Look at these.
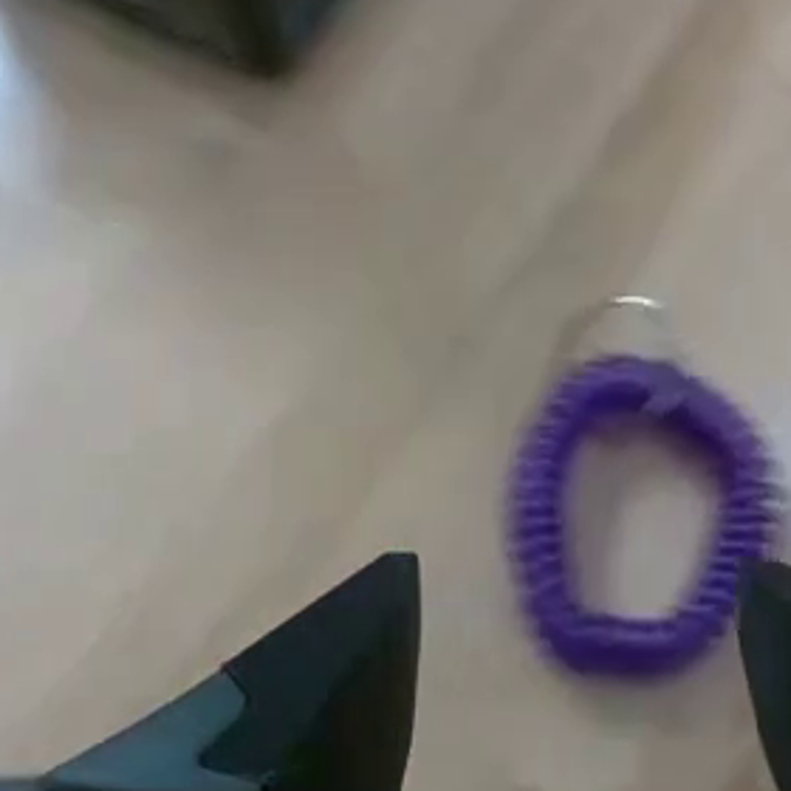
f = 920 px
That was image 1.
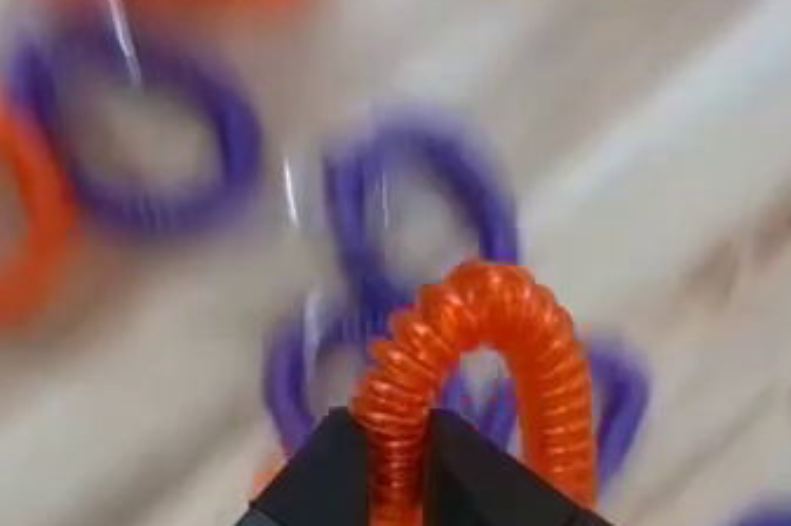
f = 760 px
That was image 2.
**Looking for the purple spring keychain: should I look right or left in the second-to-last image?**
right

